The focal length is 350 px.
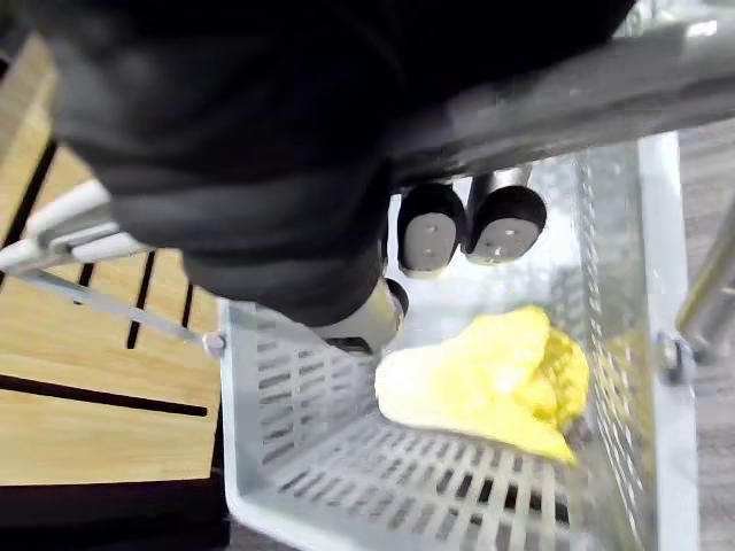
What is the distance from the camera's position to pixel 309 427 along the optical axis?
12.20 inches

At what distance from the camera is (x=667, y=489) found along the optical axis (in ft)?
0.449

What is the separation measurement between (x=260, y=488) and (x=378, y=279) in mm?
253

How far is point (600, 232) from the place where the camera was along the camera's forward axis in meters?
0.254

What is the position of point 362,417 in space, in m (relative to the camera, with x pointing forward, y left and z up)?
(0.356, -0.004, -0.132)

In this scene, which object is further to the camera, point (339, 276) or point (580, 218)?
point (580, 218)

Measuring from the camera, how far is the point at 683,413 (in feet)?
0.445

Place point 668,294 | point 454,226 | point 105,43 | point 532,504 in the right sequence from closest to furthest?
point 105,43, point 454,226, point 668,294, point 532,504

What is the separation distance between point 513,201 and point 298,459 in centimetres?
28.1

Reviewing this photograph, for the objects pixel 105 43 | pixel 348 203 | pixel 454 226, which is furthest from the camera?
pixel 454 226

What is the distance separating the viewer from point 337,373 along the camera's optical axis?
0.338 m

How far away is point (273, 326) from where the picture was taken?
292 millimetres

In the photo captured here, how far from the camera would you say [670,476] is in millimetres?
137

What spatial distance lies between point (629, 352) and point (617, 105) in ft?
0.657

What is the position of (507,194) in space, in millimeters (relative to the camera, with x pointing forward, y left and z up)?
(93, -40, 25)

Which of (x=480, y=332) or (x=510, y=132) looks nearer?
(x=510, y=132)

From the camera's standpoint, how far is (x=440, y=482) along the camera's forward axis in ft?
0.828

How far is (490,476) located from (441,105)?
10.37 inches

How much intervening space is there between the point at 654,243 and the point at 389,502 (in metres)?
0.217

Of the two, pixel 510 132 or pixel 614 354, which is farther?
pixel 614 354

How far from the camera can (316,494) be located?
0.844 feet

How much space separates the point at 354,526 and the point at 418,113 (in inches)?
9.67

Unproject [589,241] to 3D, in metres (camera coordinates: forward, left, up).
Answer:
(0.274, -0.182, 0.038)
